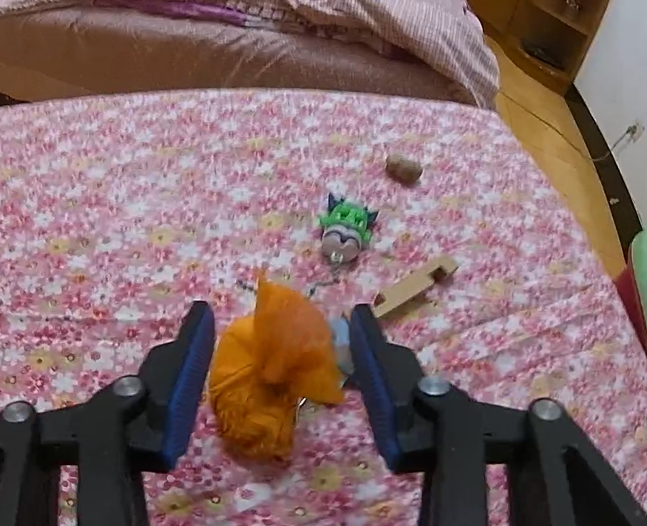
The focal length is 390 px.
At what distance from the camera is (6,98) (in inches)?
33.91

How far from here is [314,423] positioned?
15.5 cm

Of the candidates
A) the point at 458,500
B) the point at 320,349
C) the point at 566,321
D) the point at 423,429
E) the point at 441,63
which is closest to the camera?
the point at 458,500

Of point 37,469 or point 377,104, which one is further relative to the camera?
point 377,104

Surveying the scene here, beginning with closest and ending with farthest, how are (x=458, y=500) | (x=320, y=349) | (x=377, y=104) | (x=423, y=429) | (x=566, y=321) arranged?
(x=458, y=500) < (x=423, y=429) < (x=320, y=349) < (x=566, y=321) < (x=377, y=104)

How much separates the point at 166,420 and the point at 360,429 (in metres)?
0.106

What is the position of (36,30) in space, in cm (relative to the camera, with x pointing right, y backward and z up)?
(-69.9, -63.2, 55.0)

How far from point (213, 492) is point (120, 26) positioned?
84.3 cm

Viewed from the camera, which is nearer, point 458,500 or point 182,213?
point 458,500

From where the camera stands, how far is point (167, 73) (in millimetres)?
660

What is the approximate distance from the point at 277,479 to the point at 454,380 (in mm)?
93

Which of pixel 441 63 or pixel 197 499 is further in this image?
pixel 441 63

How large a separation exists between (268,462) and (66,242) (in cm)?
15.2

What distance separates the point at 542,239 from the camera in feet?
0.804

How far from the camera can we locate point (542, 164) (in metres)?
1.367

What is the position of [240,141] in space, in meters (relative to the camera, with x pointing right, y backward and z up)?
(-0.055, -0.247, 0.081)

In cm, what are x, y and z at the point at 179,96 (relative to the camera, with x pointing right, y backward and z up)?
(-11.1, -26.7, 12.8)

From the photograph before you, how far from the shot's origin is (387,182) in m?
0.251

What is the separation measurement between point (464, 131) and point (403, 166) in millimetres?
104

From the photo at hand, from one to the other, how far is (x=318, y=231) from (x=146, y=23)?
2.305 feet

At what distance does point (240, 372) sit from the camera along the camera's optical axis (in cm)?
14.0

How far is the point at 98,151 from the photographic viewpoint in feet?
0.726

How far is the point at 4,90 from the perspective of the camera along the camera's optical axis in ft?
2.627
